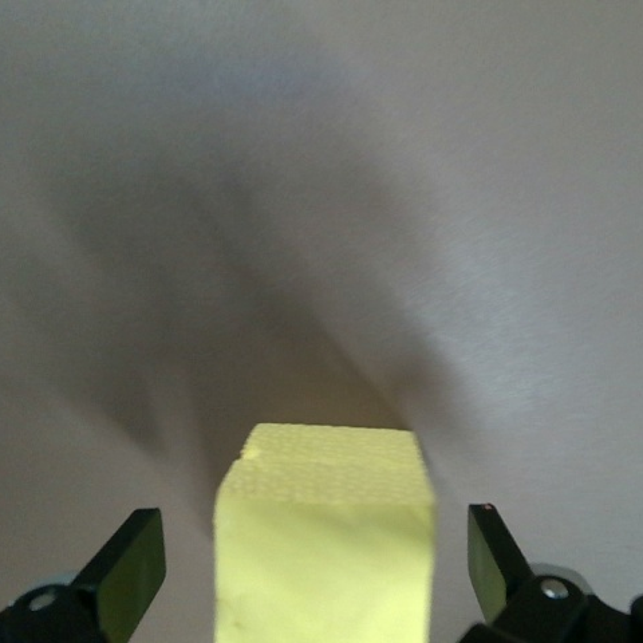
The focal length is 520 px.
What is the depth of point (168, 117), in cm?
17.5
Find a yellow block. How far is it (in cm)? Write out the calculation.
Pixel: (326, 509)
Edge pixels: (215, 533), (433, 533)
Size in the image = 433 - 215 = 218 px
Actual size ≈ 5.7 cm
Depth = focal length × actual size / size in the image = 520 × 5.7 / 218 = 13.6 cm
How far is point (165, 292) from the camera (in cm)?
18.4
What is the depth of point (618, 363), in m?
0.186
